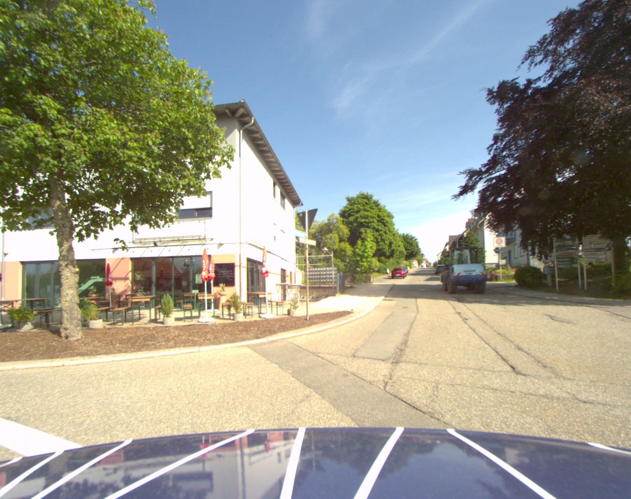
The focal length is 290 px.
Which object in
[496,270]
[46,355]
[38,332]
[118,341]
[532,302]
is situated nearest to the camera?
[46,355]

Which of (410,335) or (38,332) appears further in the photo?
(38,332)

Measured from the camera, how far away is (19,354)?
5.52 m

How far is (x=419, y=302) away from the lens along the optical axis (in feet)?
42.4

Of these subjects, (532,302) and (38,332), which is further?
(532,302)

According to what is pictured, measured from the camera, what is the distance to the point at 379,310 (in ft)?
35.9

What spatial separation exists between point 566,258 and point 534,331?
37.2 feet

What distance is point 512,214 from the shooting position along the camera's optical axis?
18.4m

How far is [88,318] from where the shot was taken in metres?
7.31

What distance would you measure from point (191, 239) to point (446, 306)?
439 inches

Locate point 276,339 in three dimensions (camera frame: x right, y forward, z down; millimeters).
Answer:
(-1038, 7283, 2338)

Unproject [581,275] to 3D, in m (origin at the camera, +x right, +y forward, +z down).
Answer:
(15.84, 18.05, 1.63)

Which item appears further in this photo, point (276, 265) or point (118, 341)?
point (276, 265)

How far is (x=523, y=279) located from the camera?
18257 mm

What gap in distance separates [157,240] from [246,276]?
4.33 metres

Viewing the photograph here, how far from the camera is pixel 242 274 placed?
1325cm

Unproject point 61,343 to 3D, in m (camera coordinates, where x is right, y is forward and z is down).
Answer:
(-5.60, 5.89, 2.05)

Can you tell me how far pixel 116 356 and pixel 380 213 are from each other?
3361 centimetres

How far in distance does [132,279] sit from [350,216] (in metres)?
27.2

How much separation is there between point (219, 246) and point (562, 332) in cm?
1170

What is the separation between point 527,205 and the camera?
52.7 feet

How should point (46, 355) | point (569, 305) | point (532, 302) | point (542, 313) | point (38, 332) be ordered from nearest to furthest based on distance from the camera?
point (46, 355)
point (38, 332)
point (542, 313)
point (569, 305)
point (532, 302)

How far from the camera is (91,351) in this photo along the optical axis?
581cm
